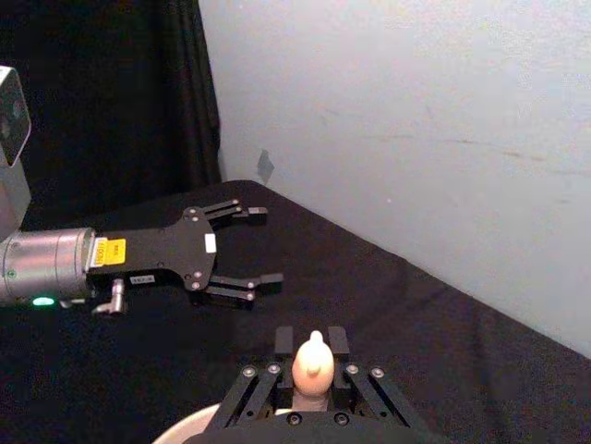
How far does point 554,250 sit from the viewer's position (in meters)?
0.346

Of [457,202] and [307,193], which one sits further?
[307,193]

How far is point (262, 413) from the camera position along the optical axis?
113 mm

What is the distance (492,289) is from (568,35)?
10.12 inches

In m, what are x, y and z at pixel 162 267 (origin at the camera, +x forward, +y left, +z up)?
(0.282, 0.101, -0.035)

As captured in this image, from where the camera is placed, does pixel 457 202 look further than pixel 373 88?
No

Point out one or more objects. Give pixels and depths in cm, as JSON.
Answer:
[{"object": "knob", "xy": [314, 362], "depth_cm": 12.9}]

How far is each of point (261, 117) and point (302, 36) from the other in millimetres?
201

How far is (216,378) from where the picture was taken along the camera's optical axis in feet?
1.120

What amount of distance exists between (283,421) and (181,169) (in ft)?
2.931

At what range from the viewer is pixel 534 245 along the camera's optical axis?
36.1cm

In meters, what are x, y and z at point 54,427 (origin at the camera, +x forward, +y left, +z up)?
(0.298, 0.197, -0.169)

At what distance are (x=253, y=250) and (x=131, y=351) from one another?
0.229 m

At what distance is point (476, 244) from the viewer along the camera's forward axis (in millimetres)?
413

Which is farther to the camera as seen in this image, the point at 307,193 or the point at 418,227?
the point at 307,193

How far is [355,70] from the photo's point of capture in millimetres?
488

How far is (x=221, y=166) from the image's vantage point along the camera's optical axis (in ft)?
3.162

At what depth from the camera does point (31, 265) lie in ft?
0.848
